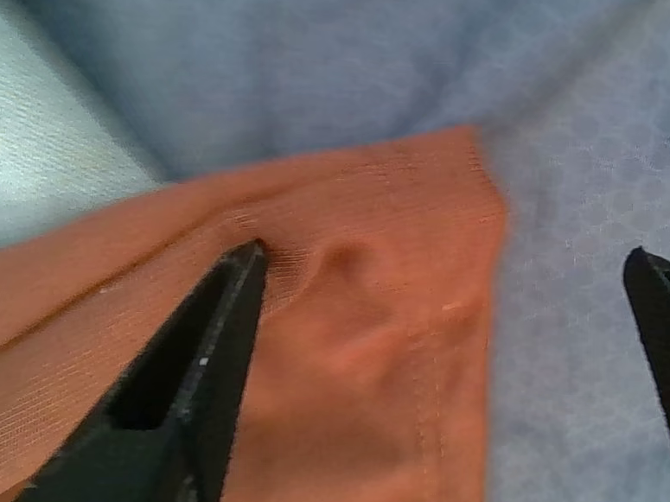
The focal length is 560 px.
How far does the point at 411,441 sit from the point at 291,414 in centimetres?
3.1

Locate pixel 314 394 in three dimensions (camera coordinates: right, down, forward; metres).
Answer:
(-0.005, 0.035, 0.137)

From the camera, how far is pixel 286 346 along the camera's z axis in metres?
0.132

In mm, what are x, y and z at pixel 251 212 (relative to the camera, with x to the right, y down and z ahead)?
(-18, -8, 124)

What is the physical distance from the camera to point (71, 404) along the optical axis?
0.413 feet

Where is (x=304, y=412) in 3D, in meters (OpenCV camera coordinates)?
(-0.007, 0.040, 0.138)

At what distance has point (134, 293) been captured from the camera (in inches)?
4.92

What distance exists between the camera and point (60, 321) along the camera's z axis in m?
0.127

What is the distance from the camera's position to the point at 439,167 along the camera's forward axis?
0.430 feet

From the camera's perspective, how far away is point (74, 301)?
0.418ft

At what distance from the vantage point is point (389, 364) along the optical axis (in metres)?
0.133

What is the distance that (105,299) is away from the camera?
126 mm
